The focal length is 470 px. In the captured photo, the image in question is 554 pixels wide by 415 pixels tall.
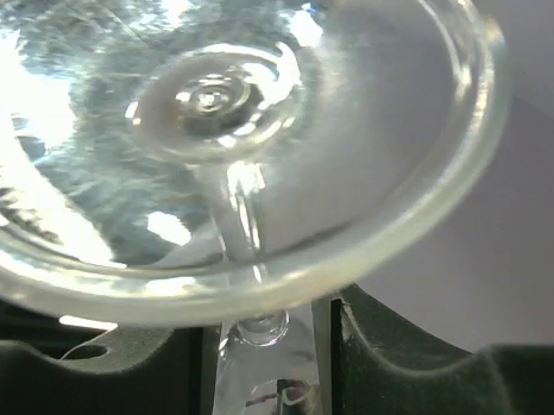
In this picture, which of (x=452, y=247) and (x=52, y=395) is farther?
(x=452, y=247)

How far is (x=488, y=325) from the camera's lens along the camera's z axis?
726mm

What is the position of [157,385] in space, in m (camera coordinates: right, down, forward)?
(-0.018, 0.027, 0.069)

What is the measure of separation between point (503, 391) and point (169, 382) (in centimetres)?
5.6

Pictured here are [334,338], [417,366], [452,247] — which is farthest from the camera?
[452,247]

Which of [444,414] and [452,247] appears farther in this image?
[452,247]

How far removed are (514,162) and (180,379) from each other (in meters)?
0.820

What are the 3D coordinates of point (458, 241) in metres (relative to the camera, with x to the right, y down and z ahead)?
(0.298, 0.057, 0.769)

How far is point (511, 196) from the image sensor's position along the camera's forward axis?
0.772 m

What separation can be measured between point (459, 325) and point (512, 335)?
7.9 cm

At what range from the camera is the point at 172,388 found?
80 millimetres

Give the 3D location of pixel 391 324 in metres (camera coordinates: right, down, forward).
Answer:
(0.022, 0.022, 0.090)

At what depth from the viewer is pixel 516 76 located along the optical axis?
772 millimetres

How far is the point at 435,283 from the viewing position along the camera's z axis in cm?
75.8

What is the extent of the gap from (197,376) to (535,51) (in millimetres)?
770

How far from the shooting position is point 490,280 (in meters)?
0.744

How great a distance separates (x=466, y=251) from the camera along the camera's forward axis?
76.2 cm

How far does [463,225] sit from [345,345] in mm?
744

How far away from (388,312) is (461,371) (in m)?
0.056

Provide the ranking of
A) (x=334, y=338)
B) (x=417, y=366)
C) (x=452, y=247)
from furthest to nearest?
(x=452, y=247) → (x=334, y=338) → (x=417, y=366)

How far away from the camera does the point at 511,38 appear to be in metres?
0.710

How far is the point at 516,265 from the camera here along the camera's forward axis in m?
0.742

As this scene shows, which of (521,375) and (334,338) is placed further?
(334,338)
